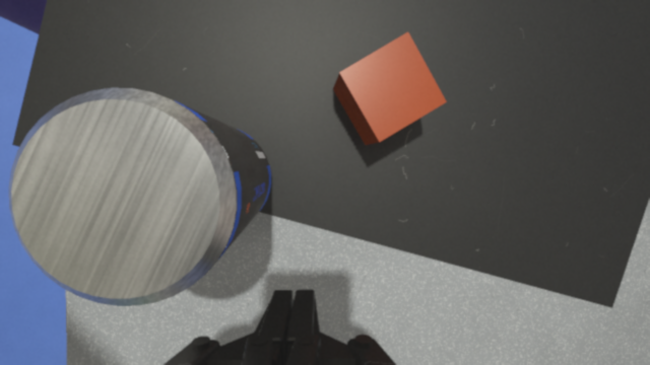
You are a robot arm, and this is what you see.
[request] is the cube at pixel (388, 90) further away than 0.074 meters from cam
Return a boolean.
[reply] True
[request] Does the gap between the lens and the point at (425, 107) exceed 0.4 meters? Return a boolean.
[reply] False
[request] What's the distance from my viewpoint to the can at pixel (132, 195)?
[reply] Approx. 0.099 meters.
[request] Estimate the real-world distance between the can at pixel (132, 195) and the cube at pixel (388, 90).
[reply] Approx. 0.132 meters.
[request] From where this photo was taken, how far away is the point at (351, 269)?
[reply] Approx. 0.230 meters.
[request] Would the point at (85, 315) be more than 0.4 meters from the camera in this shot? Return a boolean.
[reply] False
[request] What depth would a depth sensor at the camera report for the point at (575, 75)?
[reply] Approx. 0.230 meters.
